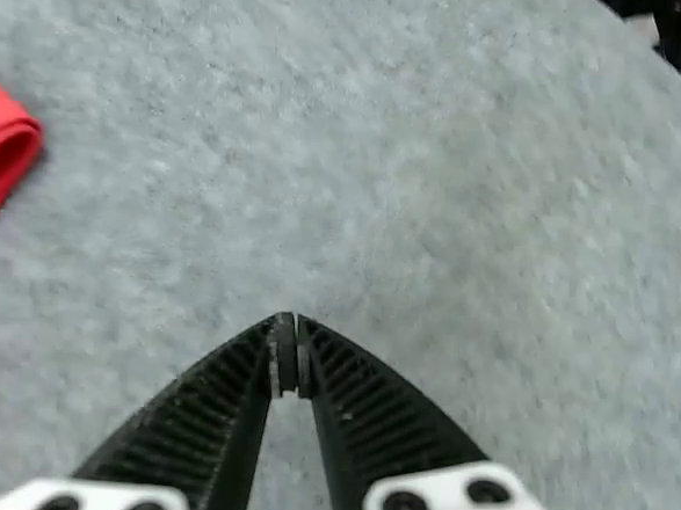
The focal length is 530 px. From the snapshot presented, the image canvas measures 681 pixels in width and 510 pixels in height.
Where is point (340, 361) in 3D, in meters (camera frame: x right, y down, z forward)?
(0.000, 0.023, 0.115)

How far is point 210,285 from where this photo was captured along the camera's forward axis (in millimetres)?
172

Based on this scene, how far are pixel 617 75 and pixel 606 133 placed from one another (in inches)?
1.11

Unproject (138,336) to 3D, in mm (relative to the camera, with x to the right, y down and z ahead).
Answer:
(-63, 26, 164)

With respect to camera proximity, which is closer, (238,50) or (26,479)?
(26,479)

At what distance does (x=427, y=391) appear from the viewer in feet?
0.630

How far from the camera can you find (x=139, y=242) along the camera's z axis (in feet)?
0.547

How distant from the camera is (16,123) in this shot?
0.468 ft

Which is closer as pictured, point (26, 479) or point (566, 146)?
point (26, 479)

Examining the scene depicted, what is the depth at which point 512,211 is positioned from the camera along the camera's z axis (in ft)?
0.695

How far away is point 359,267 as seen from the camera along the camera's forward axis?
18.9 centimetres

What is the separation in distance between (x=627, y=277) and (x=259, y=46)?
174 mm

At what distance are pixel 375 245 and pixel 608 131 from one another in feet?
0.389

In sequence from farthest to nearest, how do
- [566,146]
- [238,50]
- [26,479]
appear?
[566,146]
[238,50]
[26,479]

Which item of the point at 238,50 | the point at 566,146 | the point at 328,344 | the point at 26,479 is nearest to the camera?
the point at 328,344

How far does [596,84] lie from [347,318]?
0.494ft

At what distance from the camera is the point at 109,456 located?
83 mm

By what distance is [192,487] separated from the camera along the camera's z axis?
3.12 inches

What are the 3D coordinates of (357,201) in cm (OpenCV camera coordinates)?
(0.6, -2.0, 19.2)

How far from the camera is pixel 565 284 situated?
0.708 ft

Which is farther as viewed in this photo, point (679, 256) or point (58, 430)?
point (679, 256)

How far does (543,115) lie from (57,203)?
0.187 meters

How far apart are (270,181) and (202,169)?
0.077 feet
